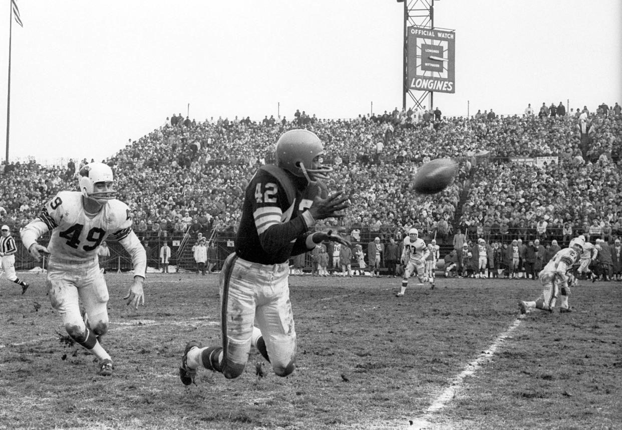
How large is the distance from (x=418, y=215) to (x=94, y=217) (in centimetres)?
2018

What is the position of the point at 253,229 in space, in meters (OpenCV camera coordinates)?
(-0.37, 0.09, 4.57)

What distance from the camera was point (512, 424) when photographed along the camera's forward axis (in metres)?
4.59

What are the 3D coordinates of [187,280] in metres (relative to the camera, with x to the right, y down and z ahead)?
(-3.60, 1.91, 20.84)

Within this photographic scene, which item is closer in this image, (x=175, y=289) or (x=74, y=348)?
(x=74, y=348)

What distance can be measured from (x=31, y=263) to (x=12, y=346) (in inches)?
820

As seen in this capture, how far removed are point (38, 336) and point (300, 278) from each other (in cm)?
1436

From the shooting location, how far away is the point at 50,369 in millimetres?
6328

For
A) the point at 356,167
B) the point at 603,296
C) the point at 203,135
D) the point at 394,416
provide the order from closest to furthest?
1. the point at 394,416
2. the point at 603,296
3. the point at 356,167
4. the point at 203,135

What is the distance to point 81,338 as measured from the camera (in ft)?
19.7

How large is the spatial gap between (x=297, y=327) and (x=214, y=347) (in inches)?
178

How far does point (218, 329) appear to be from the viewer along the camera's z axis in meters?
9.03

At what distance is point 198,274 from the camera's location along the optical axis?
80.5 feet

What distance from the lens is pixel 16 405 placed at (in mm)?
4953

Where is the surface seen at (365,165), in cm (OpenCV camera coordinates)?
(244, -221, 3203)

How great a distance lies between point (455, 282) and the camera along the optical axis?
21078 millimetres

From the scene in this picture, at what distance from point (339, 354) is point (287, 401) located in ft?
7.13

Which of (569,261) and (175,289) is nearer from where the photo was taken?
(569,261)

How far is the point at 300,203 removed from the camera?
15.2ft

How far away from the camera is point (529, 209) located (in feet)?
82.0

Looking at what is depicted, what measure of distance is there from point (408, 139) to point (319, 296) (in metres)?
19.6

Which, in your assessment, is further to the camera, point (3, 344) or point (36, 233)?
point (3, 344)

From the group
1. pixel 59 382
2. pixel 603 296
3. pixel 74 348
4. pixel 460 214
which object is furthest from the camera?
pixel 460 214
